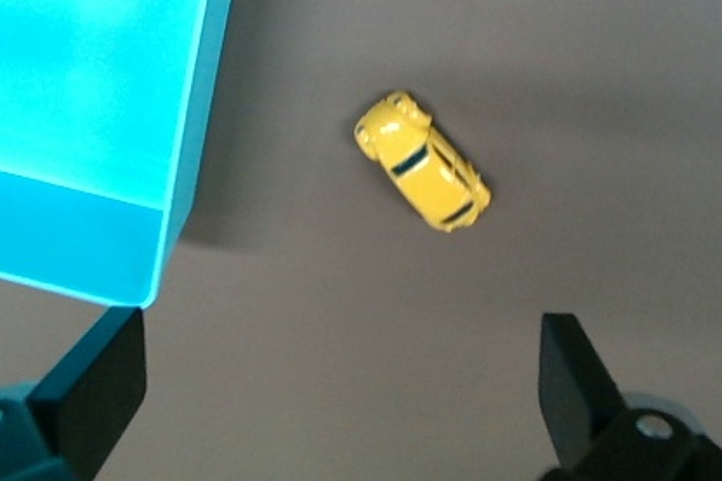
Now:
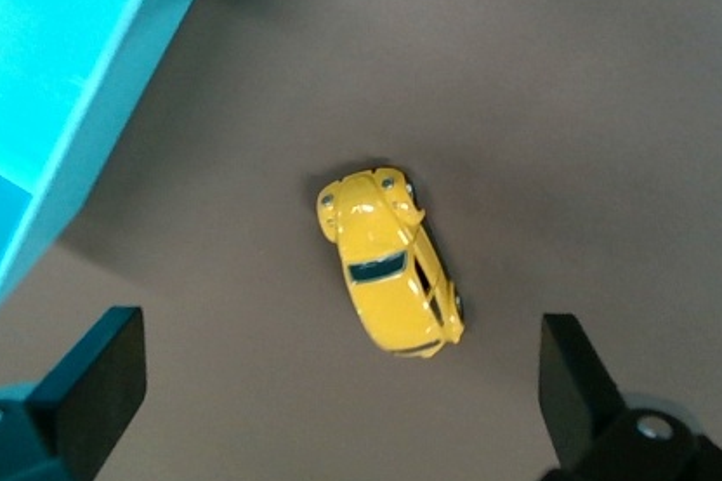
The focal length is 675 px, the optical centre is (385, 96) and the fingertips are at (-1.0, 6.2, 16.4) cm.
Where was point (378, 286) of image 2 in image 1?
[415, 174]
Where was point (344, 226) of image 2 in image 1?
[379, 145]
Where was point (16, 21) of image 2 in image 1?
[114, 83]
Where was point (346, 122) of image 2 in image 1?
[356, 73]
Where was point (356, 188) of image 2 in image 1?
[377, 114]
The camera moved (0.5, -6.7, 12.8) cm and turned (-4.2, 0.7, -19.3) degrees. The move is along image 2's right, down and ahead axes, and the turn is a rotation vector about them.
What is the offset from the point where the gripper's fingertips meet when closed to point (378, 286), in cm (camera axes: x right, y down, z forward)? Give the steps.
In image 1: (415, 174)
Lens distortion: small
With the camera's turn undone = (415, 174) rotated by (4.2, -0.7, 19.3) degrees = (388, 129)
Disparity in y = 129 - 286 = -157 px
Pixels from centre = 129 - 96 = 33 px
Depth = (focal length · move down - pixels from centre · move ahead) / disparity = (675 · (-6.7) - 33 · 12.8) / (-157) = (-4522.5 - 422.4) / (-157) = -4944.9 / (-157) = 31.5 cm
Right of the camera = (x - centre x) · depth / focal length = (378 - 385) · 31.5 / 675 = -0.3 cm
Down from the camera = (y - centre y) · depth / focal length = (286 - 96) · 31.5 / 675 = 8.9 cm
Offset = (right, down, depth) - fingertips = (-0.3, 8.9, 31.5) - (-1.0, 6.2, 16.4) = (0.7, 2.7, 15.1) cm
If I closed now, would that point be between the fingertips? no
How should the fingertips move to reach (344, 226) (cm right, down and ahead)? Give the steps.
In image 1: (379, 145)
Lens distortion: small
With the camera's turn undone = (379, 145) rotated by (4.2, -0.7, 19.3) degrees = (363, 90)
Disparity in y = 90 - 226 = -136 px
Pixels from centre = 90 - 96 = -6 px
Depth = (focal length · move down - pixels from centre · move ahead) / disparity = (675 · (-6.7) - (-6) · 12.8) / (-136) = (-4522.5 - (-76.8)) / (-136) = -4445.7 / (-136) = 32.7 cm
Right of the camera = (x - centre x) · depth / focal length = (344 - 385) · 32.7 / 675 = -2.0 cm
Down from the camera = (y - centre y) · depth / focal length = (226 - 96) · 32.7 / 675 = 6.3 cm
Offset = (right, down, depth) - fingertips = (-2.0, 6.3, 32.7) - (-1.0, 6.2, 16.4) = (-1.0, 0.1, 16.3) cm
If I closed now, would that point be between the fingertips? no
